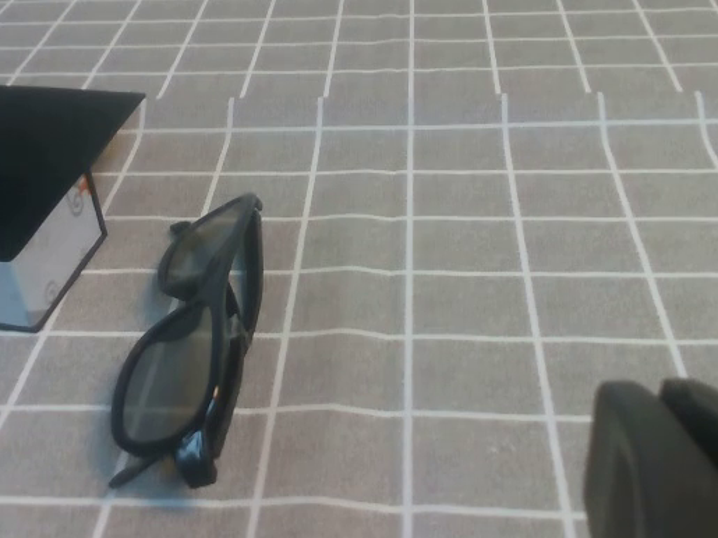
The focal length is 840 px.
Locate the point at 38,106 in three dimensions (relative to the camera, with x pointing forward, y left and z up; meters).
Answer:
(0.403, 0.152, 0.077)

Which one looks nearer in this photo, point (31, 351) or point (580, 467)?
point (580, 467)

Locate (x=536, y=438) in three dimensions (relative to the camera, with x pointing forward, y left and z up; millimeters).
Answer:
(299, -62, -60)

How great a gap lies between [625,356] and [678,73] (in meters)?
0.25

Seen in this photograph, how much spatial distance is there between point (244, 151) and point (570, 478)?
25.4 cm

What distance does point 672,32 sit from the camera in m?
0.56

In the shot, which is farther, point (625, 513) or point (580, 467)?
point (580, 467)

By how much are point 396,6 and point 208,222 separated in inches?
11.73

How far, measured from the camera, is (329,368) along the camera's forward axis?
1.074 ft

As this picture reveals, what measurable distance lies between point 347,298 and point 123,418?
0.11 m

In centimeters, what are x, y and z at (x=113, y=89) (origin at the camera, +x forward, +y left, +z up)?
(51.7, 14.9, 10.9)

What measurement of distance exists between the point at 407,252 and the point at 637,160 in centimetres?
14.1

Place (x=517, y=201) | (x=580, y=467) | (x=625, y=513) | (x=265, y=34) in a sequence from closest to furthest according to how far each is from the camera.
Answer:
(x=625, y=513) → (x=580, y=467) → (x=517, y=201) → (x=265, y=34)

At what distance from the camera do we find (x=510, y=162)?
1.450 feet

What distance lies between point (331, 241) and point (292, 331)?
2.46 inches

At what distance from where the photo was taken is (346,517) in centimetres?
27.4

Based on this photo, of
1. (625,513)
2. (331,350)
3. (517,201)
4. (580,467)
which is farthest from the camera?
(517,201)

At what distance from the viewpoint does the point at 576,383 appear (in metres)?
0.32

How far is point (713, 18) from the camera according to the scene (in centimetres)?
57.4

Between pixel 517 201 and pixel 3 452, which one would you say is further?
pixel 517 201

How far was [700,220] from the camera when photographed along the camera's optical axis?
0.40m

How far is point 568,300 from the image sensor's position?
35.7cm

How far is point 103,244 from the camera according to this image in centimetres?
39.2
